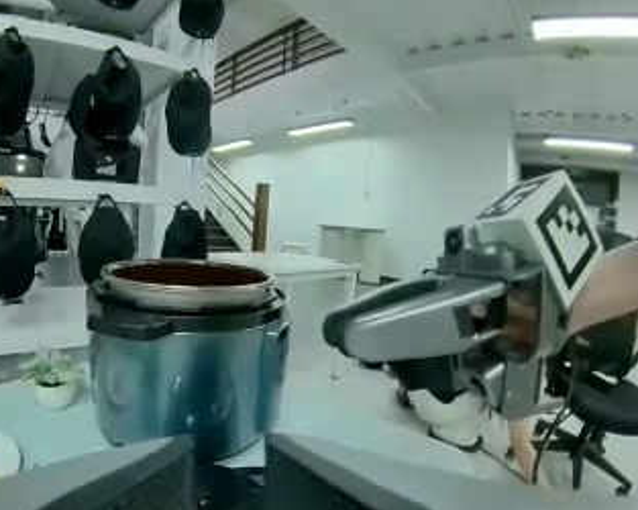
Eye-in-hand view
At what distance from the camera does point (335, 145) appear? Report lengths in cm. Close to 492.7 cm.
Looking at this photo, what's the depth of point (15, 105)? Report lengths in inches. 17.7 in or so.
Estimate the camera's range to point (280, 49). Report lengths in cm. It's 416.5 cm away.
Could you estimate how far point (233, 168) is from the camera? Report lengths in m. 5.959 m from the camera.
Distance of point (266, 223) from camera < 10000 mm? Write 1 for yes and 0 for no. 1
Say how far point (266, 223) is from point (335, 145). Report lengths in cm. That's roughly 171.9 cm.
